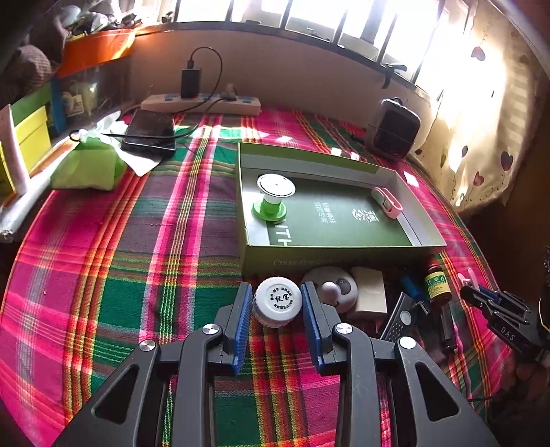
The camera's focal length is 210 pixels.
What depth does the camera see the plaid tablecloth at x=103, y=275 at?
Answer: Looks like 126 millimetres.
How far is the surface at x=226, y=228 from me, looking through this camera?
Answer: I'd estimate 185 millimetres.
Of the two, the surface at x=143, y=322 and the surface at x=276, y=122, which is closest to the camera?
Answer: It's the surface at x=143, y=322.
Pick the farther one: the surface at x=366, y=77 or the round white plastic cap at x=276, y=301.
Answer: The surface at x=366, y=77 is the farther one.
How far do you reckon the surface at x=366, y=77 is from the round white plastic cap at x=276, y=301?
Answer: Around 623 millimetres.
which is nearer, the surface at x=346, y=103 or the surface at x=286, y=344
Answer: Closer: the surface at x=286, y=344
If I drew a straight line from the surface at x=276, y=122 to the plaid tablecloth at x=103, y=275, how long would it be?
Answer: Around 393 millimetres, point to point.
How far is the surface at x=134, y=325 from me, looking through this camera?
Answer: 112 millimetres, roughly.
